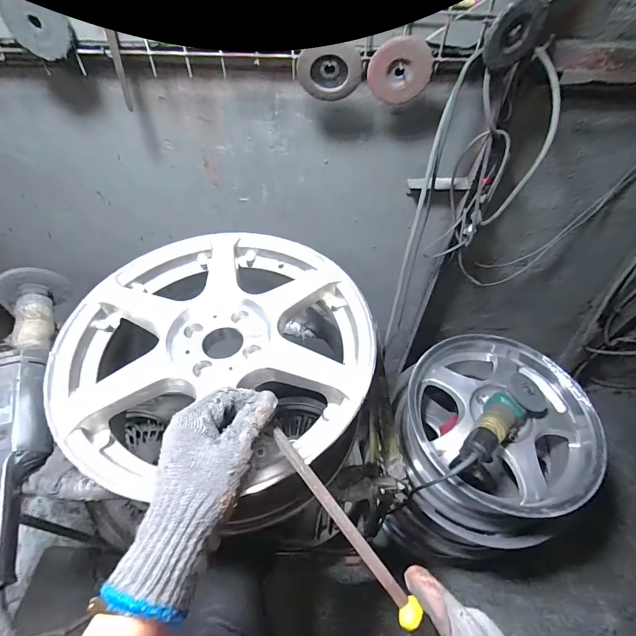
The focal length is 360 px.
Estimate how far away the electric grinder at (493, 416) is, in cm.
78.5
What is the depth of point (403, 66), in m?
0.543
